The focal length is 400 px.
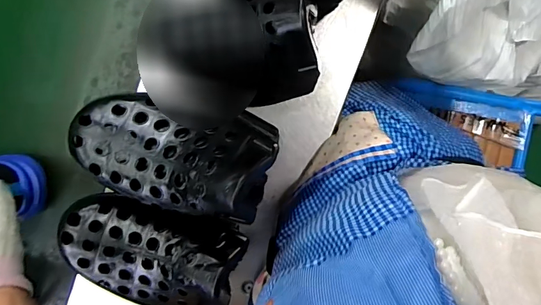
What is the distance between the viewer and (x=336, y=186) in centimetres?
41.5

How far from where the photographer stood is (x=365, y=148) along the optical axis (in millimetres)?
415

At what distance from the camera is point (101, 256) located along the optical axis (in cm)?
32.3

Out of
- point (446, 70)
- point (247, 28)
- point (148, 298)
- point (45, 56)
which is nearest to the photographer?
point (148, 298)

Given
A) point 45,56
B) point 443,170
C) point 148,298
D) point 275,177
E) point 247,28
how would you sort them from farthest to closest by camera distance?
point 45,56 → point 275,177 → point 247,28 → point 443,170 → point 148,298

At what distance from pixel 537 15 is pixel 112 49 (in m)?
0.554

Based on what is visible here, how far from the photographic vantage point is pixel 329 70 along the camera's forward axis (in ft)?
1.531

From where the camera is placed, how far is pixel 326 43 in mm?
466

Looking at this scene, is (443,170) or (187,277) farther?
(443,170)

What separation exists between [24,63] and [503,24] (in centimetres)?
76.2

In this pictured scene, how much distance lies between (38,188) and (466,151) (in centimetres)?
50.8

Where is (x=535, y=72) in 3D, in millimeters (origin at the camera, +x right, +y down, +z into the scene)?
(451, -137, 645)

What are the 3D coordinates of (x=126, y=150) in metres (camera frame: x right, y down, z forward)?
(-0.102, -0.001, 0.288)

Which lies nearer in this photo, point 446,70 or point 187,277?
point 187,277

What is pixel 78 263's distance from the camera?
322 millimetres

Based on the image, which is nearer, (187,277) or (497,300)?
(497,300)

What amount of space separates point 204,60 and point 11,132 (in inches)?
19.10

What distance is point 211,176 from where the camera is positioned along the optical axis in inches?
10.59

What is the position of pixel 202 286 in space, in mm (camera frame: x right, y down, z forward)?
(-49, 97, 294)

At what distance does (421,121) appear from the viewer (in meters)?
0.446

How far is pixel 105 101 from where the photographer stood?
0.987 ft
